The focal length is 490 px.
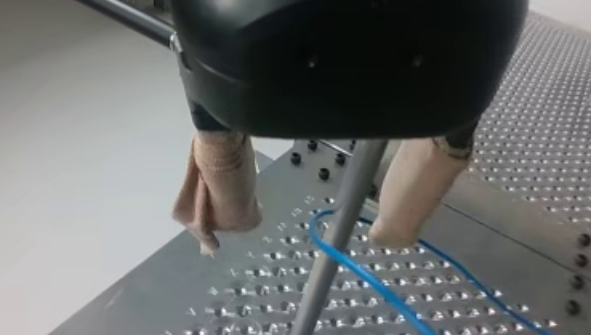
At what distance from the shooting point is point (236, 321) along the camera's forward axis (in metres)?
0.29

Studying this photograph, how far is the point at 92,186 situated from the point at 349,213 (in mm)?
1221

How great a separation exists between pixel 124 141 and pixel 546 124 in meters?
1.20

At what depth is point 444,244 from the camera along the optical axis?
0.38m

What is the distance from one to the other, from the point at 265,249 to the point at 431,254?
0.13 meters

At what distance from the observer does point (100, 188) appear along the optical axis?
1295 mm

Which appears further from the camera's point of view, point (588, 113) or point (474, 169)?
point (588, 113)

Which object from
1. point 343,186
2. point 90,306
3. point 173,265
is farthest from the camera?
point 173,265

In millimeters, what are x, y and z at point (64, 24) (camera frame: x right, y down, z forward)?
(-920, -568, 1969)

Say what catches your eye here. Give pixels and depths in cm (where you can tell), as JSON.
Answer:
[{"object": "thin metal post", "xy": [322, 281], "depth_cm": 24.0}, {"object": "blue cable", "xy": [373, 282]}]

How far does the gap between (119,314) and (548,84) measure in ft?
2.08

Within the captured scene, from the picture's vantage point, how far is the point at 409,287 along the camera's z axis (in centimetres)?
33.7

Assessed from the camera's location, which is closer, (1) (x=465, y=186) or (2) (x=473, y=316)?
(2) (x=473, y=316)

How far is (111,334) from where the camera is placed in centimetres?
26.8

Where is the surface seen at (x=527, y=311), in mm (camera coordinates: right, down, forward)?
(164, 102, 341)

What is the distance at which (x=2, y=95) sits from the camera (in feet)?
5.01

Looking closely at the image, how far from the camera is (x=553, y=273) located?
37.8cm

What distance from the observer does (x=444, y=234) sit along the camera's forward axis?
38.8 centimetres
